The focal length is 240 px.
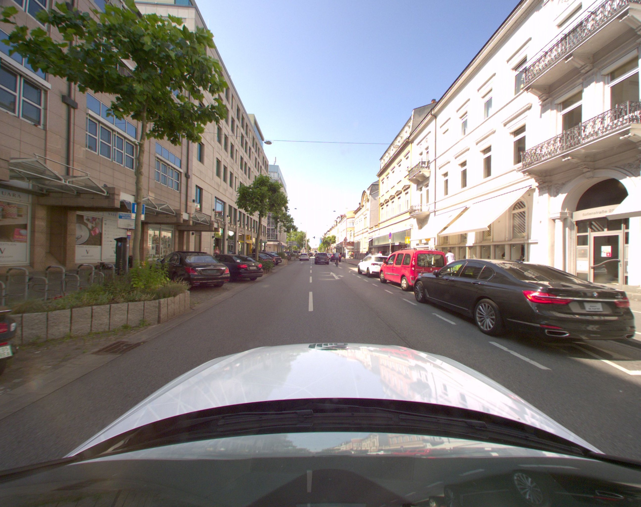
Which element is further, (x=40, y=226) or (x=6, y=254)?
(x=40, y=226)

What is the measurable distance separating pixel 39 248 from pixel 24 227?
99cm

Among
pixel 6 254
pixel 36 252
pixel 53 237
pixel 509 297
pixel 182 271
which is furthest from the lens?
pixel 53 237

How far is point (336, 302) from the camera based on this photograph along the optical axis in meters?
7.30

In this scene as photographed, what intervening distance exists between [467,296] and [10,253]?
1689cm

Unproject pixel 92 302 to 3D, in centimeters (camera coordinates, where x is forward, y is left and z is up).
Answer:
(468, 453, -97)

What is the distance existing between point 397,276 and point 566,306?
23.7ft

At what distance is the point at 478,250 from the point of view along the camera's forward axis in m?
16.2

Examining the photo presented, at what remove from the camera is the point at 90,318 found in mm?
4510

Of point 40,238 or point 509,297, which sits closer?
point 509,297

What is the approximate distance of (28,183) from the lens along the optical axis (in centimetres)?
897

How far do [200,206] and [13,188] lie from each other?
1709 cm

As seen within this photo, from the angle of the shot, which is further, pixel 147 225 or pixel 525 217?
pixel 147 225

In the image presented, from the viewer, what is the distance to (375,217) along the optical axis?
47.8 meters

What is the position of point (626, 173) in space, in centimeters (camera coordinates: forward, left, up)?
(859, -1079, 277)

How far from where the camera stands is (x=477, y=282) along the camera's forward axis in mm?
5095

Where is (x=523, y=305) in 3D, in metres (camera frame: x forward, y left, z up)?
(3.95, -3.28, -0.86)

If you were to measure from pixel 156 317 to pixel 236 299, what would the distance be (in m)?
2.83

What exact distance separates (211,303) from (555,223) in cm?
1503

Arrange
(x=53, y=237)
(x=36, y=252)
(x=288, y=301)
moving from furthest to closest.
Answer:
1. (x=53, y=237)
2. (x=36, y=252)
3. (x=288, y=301)

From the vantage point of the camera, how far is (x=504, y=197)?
43.9ft

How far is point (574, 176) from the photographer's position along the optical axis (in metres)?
10.3

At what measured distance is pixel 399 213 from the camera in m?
31.8
